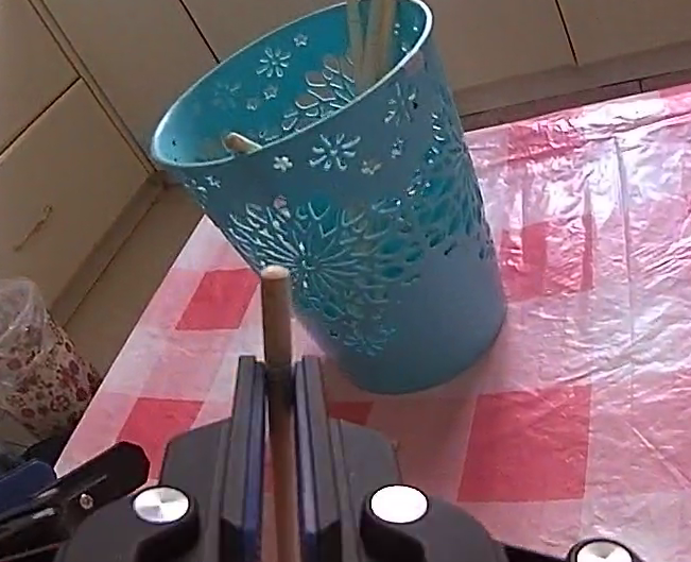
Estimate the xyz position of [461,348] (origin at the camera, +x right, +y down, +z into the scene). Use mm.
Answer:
(55, 33, 306)

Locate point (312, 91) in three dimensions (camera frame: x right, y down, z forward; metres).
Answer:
(-0.016, -0.098, 0.330)

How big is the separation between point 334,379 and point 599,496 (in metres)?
0.158

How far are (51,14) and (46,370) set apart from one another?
2.950ft

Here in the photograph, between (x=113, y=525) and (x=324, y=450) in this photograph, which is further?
(x=324, y=450)

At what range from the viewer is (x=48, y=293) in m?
1.365

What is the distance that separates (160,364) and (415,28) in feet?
0.879

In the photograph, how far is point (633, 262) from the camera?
1.022 ft

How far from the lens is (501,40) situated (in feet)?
3.786

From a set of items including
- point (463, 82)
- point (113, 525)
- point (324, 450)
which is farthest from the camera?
point (463, 82)

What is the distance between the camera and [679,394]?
249 mm

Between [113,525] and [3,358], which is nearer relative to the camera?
[113,525]

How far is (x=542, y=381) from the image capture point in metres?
0.290

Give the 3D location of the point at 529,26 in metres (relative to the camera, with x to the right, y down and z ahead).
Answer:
(0.349, -0.461, 1.111)

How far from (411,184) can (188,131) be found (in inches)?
4.54

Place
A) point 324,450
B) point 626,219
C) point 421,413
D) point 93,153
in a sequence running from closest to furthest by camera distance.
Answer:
point 324,450, point 421,413, point 626,219, point 93,153

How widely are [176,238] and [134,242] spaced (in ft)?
0.522

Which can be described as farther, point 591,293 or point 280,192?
point 591,293

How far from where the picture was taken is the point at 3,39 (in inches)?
50.36

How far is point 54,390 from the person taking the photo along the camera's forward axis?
104.6cm

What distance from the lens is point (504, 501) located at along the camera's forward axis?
10.00 inches

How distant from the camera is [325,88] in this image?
328 millimetres

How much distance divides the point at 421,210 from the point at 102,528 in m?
0.198
